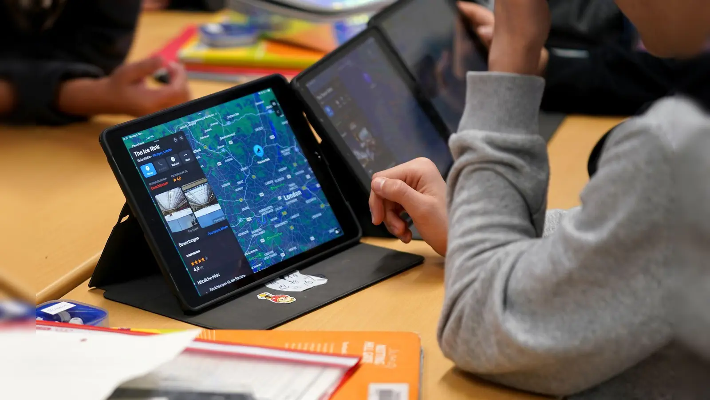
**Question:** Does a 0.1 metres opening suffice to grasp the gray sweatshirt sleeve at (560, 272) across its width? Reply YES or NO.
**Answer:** NO

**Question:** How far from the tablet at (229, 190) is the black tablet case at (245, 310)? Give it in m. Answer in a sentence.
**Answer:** The straight-line distance between the black tablet case at (245, 310) and the tablet at (229, 190) is 0.121 metres.

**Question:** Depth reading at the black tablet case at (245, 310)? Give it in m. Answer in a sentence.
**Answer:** The camera is separated from the black tablet case at (245, 310) by 1.011 metres.

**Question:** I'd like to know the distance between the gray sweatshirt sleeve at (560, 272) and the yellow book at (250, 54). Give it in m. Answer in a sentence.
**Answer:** Between the gray sweatshirt sleeve at (560, 272) and the yellow book at (250, 54), the distance is 1.017 metres.

